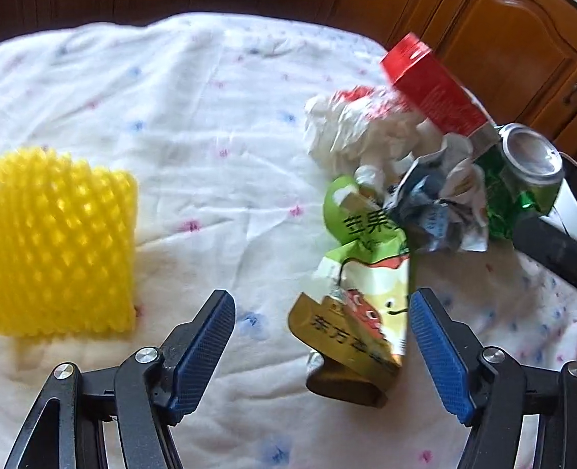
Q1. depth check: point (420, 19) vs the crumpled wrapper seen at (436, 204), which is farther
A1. point (420, 19)

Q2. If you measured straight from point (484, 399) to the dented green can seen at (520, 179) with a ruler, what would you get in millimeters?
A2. 157

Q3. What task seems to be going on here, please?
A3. The gripper seems to be picking up crumpled wrappers and other litter.

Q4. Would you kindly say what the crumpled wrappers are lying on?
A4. A white floral cloth

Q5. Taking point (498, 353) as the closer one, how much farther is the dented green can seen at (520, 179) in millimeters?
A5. 87

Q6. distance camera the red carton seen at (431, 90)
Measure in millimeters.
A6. 151

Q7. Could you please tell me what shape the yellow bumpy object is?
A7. Roughly square or rectangular

